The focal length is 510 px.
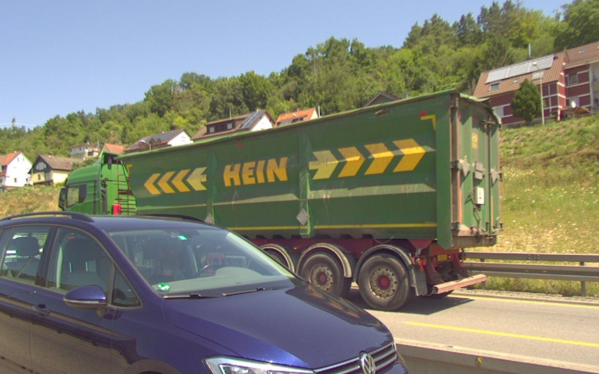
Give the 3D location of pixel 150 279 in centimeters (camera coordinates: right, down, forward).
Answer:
(-152, 92, 505)

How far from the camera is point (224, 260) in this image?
4485 mm

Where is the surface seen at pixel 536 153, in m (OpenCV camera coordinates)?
(4.25, -0.55, 9.71)

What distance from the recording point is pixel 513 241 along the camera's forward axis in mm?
8669

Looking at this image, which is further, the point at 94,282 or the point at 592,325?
the point at 592,325

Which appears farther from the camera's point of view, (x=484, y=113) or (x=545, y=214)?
(x=545, y=214)

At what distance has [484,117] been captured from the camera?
8.51 meters

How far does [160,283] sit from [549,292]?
9388 millimetres

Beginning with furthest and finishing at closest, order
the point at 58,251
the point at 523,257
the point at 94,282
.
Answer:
the point at 523,257 > the point at 94,282 > the point at 58,251

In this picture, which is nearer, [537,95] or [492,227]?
[492,227]

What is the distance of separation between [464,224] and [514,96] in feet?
6.99

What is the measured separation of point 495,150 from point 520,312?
2.93 m

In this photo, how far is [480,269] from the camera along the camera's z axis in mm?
8898

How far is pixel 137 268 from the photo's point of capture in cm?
495

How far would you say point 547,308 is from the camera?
31.5 feet

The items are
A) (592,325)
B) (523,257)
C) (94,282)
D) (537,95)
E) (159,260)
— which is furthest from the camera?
(523,257)

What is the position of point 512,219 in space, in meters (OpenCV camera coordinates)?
(3.29, 0.50, 8.25)

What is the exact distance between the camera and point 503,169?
8.34 metres

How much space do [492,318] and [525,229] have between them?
1.61 metres

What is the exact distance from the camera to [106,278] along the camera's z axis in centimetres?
572

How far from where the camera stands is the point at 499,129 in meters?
8.36

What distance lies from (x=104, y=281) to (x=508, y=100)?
21.9 feet

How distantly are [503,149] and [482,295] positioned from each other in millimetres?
3488
